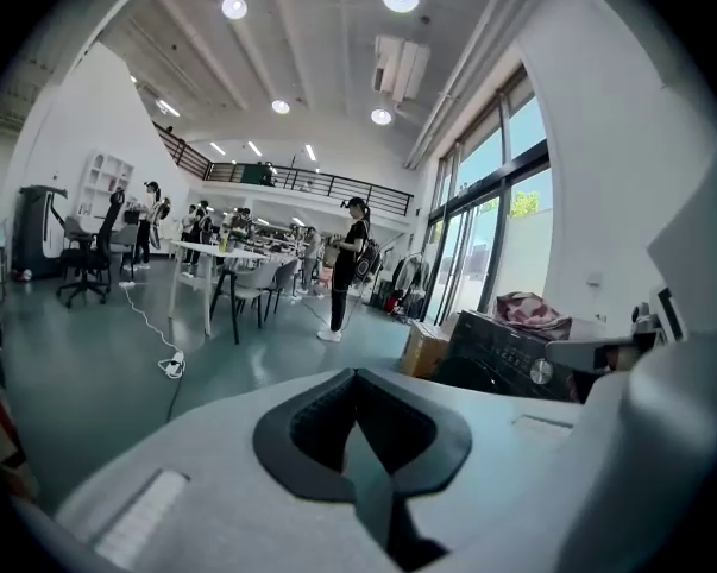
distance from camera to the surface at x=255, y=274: 136.9 centimeters.
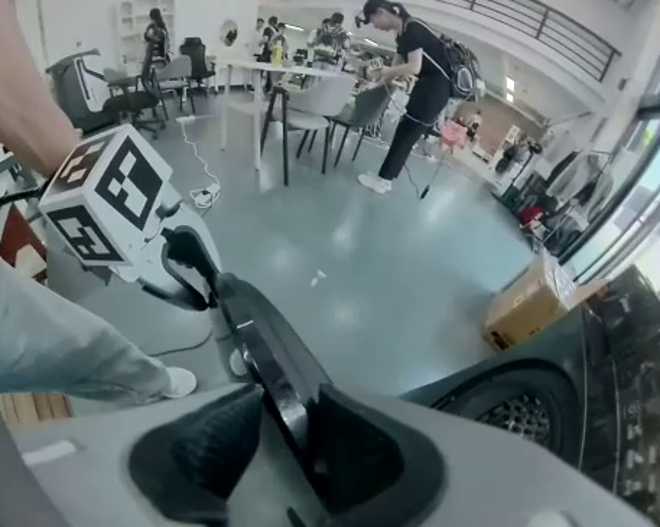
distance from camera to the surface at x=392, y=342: 96.7 centimeters.
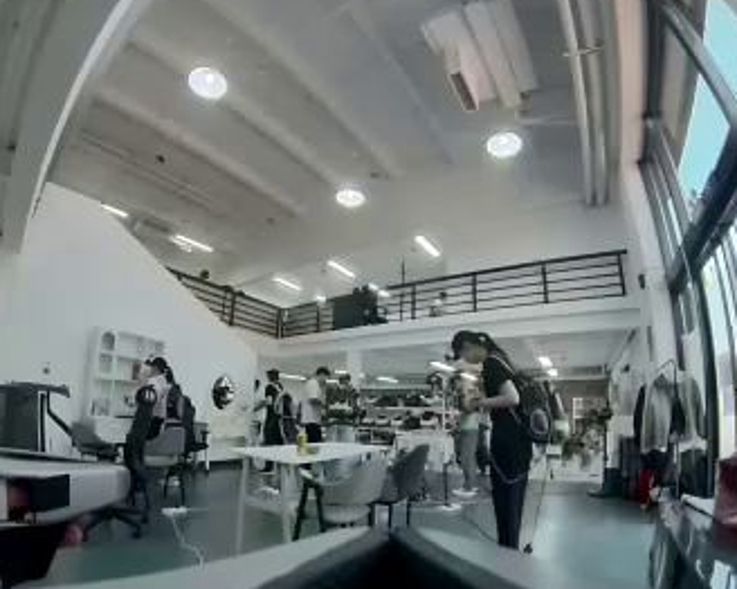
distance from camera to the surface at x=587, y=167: 480.6 centimeters.
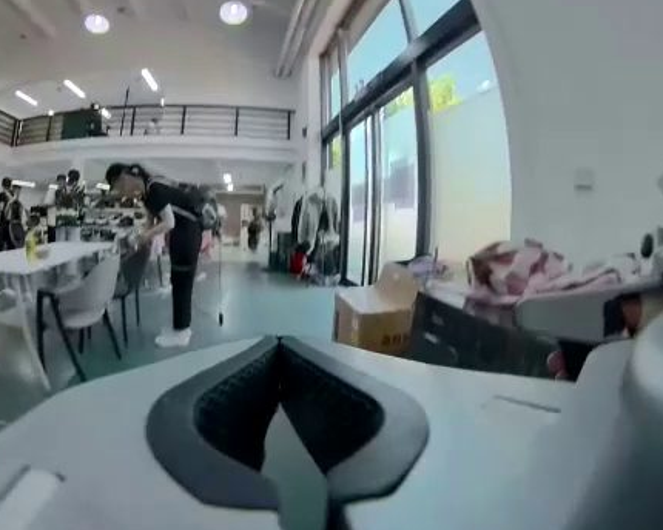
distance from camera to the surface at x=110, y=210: 378.2 centimeters.
